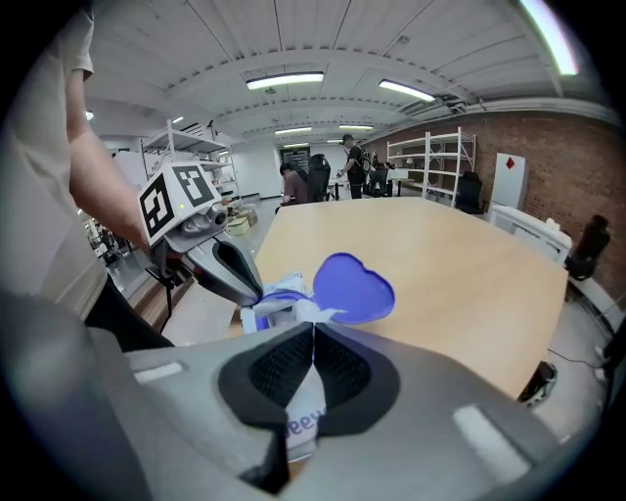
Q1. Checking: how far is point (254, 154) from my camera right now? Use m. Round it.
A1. 5.09 m.

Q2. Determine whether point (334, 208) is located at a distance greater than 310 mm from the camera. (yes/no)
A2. Yes.

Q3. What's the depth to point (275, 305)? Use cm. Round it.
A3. 17 cm.

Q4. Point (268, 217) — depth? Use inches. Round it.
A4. 146 in.

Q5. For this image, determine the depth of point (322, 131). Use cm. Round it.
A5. 479 cm.

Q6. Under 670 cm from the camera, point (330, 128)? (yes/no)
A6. Yes.

